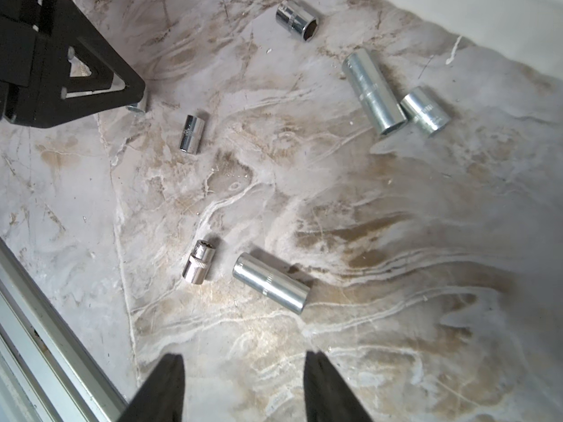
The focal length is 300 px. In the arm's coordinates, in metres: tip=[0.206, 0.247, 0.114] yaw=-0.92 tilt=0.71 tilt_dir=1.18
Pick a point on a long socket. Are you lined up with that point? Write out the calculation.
Long socket: at (270, 282)
Going straight down, the gripper lands at: (312, 306)
Gap right in the image: about -0.022 m
Gap up in the image: about 0.014 m
Image right, in the arm's axes = (cos(yaw), sin(yaw)) = (cos(-0.92), sin(-0.92)) = (0.606, -0.796)
Image up, in the arm's axes = (-sin(yaw), cos(yaw)) = (0.796, 0.606)
Move = gap right * image right + gap up * image up = -0.022 * (0.606, -0.796) + 0.014 * (0.796, 0.606) = (-0.002, 0.026) m
Goal = tip + move = (0.206, 0.247) + (-0.002, 0.026) = (0.204, 0.273) m
Distance to move = sqrt((-0.002)^2 + 0.026^2) = 0.026 m
Lined up (within 0.02 m)? 0.026 >= 0.02, so no
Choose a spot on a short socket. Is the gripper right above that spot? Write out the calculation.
Short socket: at (198, 261)
Going straight down, the gripper lands at: (312, 306)
Gap right in the image: about -0.072 m
Gap up in the image: about 0.024 m
Image right, in the arm's axes = (cos(yaw), sin(yaw)) = (cos(-0.92), sin(-0.92)) = (0.606, -0.796)
Image up, in the arm's axes = (-sin(yaw), cos(yaw)) = (0.796, 0.606)
Move = gap right * image right + gap up * image up = -0.072 * (0.606, -0.796) + 0.024 * (0.796, 0.606) = (-0.025, 0.072) m
Goal = tip + move = (0.206, 0.247) + (-0.025, 0.072) = (0.181, 0.319) m
Distance to move = sqrt((-0.025)^2 + 0.072^2) = 0.076 m
Lined up (within 0.02 m)? 0.076 >= 0.02, so no
